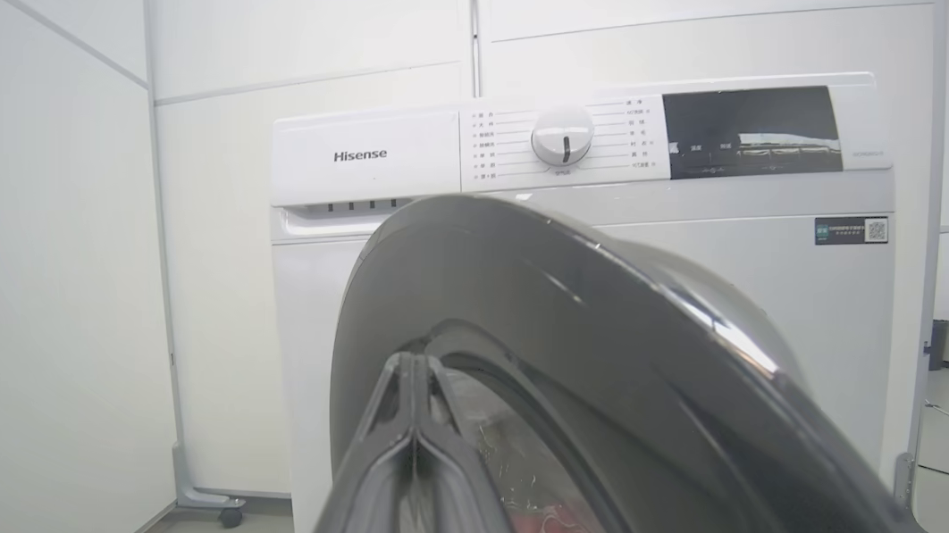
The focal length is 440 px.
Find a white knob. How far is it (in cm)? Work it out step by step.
Location: (566, 129)
Edges: (562, 106), (562, 165)
Apparent size = 165 - 106 = 59 px
Real size: about 5.3 cm
Distance = focal length * real size / apparent size = 440 * 5.3 / 59 = 39.5 cm
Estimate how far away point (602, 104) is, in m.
0.372
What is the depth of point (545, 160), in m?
0.385
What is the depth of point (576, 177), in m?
0.381
